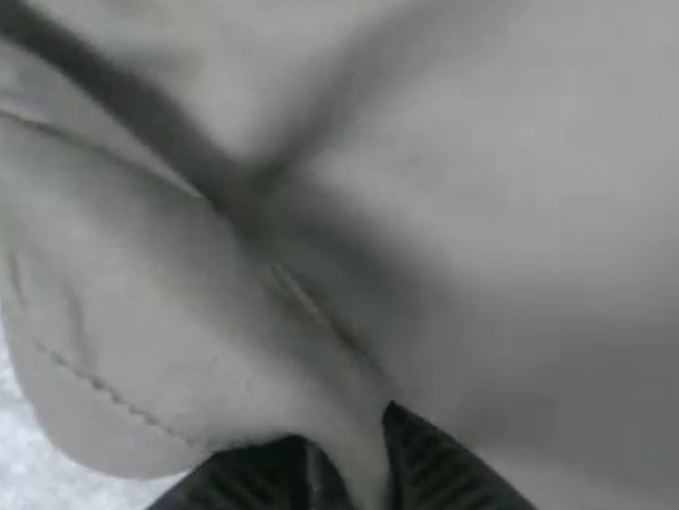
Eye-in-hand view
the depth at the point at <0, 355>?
15.1 cm.
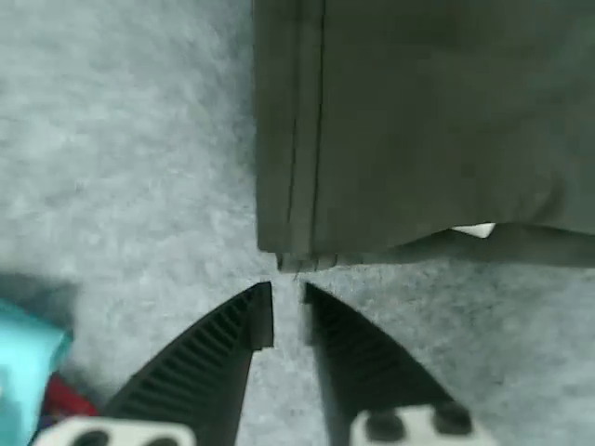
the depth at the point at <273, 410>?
18.9 cm.
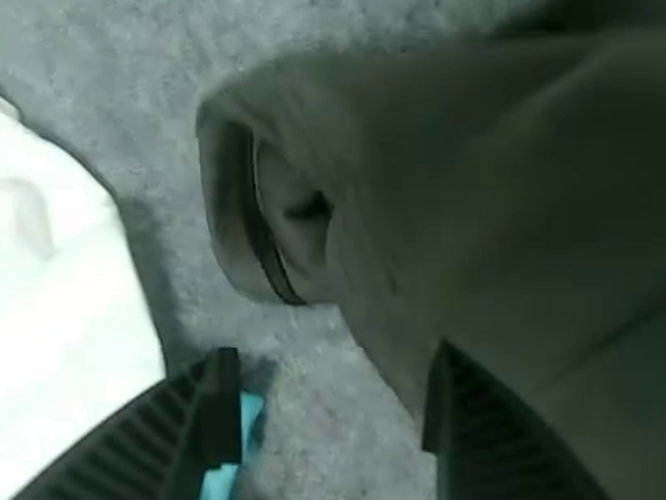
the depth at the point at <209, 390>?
11.8 cm.
